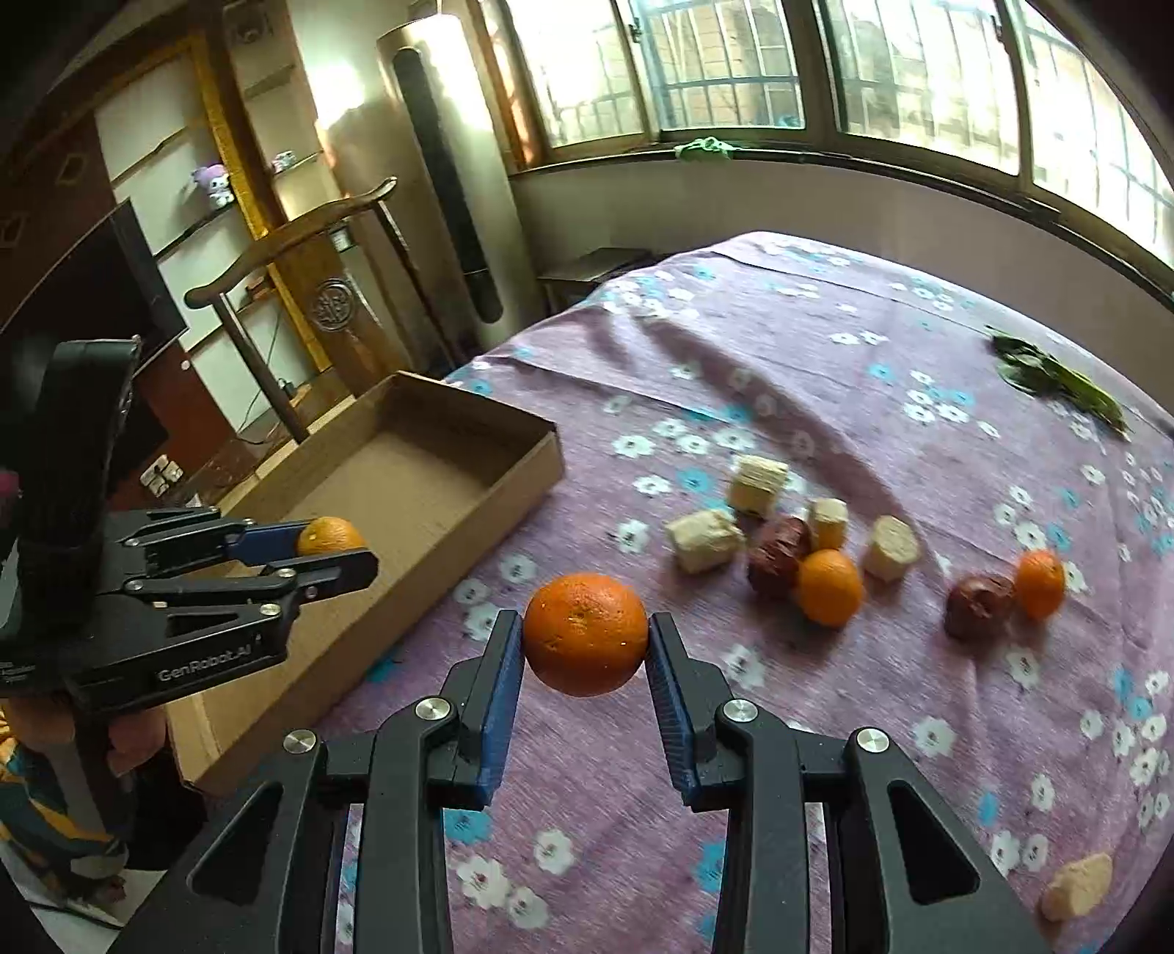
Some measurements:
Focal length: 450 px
Is the mandarin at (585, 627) less than 10mm wide? Format: JSON -> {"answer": false}
Which way in the image, up or down, should the robot move the mandarin to put it at the box at (434, 468)? Format: JSON -> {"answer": "up"}
Look at the box at (434, 468). Is the mandarin farther from the camera than that, or closer? Format: JSON -> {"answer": "closer"}
